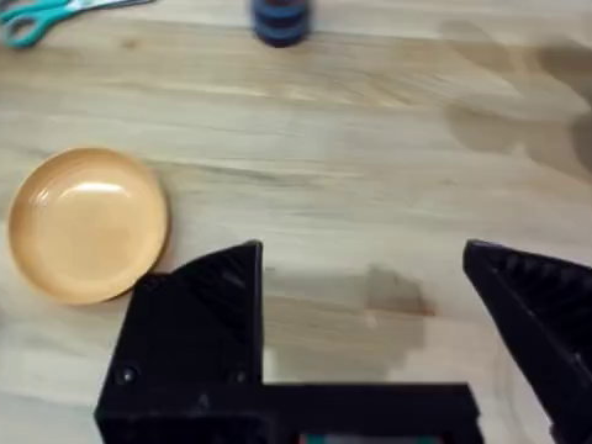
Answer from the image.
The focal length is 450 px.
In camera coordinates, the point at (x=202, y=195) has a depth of 0.51 m.
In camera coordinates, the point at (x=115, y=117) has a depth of 0.53 m.
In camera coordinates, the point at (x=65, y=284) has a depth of 0.48 m.
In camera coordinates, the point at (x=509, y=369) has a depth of 0.47 m.
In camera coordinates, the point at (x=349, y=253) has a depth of 0.50 m.
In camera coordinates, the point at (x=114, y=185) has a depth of 0.51 m.
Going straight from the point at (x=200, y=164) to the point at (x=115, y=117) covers 0.12 m.
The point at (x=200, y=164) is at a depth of 0.52 m.
